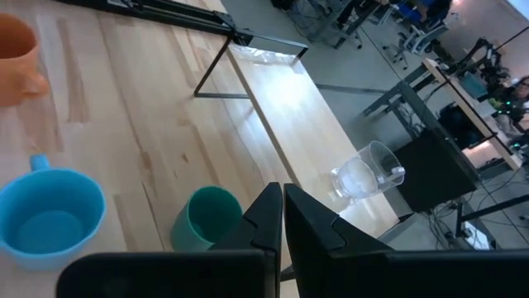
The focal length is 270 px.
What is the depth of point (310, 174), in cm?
41.7
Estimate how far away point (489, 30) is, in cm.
411.7
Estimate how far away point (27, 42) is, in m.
0.341
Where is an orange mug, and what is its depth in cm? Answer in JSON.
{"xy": [16, 59], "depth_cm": 31.0}
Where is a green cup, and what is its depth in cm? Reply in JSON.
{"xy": [207, 217], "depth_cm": 40.1}
